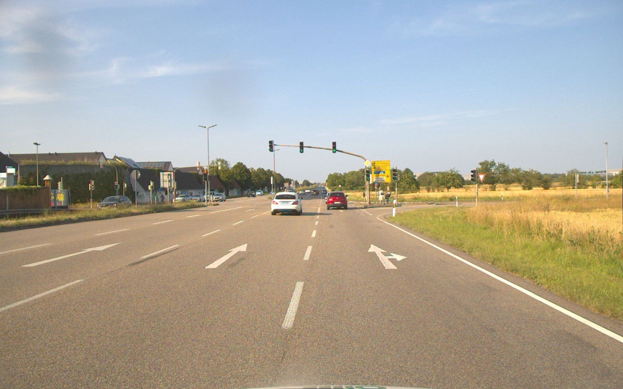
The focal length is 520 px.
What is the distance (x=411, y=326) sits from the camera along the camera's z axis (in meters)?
5.92

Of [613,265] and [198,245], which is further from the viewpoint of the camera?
[198,245]

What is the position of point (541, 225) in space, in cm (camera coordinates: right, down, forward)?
(655, 95, 1528)

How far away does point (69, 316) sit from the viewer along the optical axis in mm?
6441

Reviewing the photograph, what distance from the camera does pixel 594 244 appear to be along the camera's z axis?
11.4 m

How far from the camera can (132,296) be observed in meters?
7.68

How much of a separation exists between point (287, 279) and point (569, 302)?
4357 mm

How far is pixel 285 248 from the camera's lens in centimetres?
1396

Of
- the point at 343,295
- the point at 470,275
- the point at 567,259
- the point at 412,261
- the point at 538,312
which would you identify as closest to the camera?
the point at 538,312

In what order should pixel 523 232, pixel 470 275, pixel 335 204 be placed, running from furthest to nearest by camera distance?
pixel 335 204 → pixel 523 232 → pixel 470 275

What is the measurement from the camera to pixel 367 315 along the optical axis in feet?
21.1

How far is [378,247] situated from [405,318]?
7.74 m

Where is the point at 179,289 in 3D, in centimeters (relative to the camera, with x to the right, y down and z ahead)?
(-211, 145, 806)

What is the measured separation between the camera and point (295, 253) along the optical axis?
12.7 metres

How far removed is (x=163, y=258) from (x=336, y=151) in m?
44.3

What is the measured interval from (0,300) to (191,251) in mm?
5978

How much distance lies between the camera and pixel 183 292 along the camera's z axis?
8.02m

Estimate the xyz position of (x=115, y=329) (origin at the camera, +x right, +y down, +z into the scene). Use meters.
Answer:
(-2.23, 1.46, 5.81)

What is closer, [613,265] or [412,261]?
[613,265]

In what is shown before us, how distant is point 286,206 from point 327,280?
908 inches

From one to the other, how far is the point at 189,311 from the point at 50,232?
14562mm

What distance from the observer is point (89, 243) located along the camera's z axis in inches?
590

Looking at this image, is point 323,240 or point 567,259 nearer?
point 567,259
